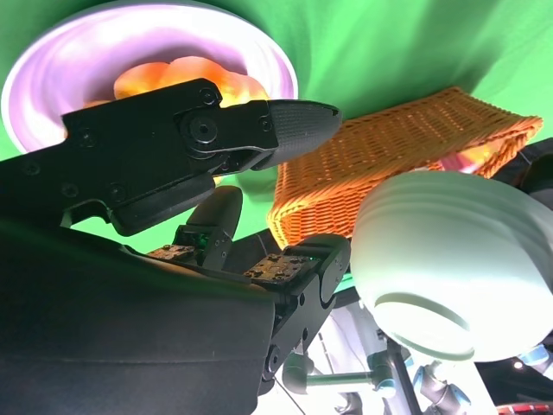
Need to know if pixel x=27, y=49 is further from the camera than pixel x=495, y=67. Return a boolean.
False
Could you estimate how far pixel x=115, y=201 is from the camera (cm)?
6.9 cm.
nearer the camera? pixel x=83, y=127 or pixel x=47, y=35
Pixel x=83, y=127.
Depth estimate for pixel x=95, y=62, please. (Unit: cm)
20.3 cm.
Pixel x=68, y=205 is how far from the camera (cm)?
6.4 cm.
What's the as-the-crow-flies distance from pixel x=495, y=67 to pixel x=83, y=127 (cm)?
42.9 cm.
